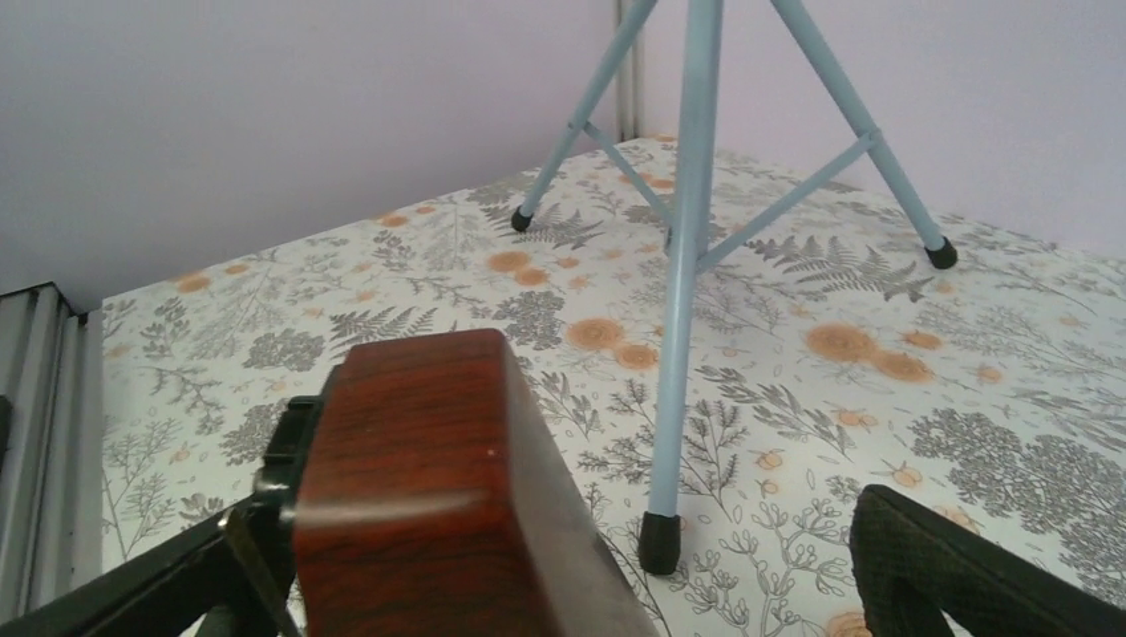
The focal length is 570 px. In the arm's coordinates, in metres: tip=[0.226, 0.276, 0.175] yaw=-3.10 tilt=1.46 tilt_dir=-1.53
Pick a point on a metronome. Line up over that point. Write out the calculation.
Metronome: pixel (425, 491)
Spot straight below the gripper: (577, 526)
Offset right in the image ≈ -0.016 m
Offset up in the image ≈ -0.018 m (measured parallel to the ground, though from here the point appears above the landing spot)
Image right, in the arm's axes = (cos(yaw), sin(yaw)) = (cos(-3.10), sin(-3.10)) = (-0.999, -0.042)
Image up, in the arm's axes = (-sin(yaw), cos(yaw)) = (0.042, -0.999)
Move = offset right × image right + offset up × image up = -0.016 × (-0.999, -0.042) + (-0.018) × (0.042, -0.999) = (0.015, 0.019) m
New position = tip + move = (0.226, 0.276) + (0.015, 0.019) = (0.241, 0.295) m
Distance to move = √(0.015² + 0.019²) = 0.024 m
Lined up already (within 0.02 m)? 0.024 ≥ 0.02, so no
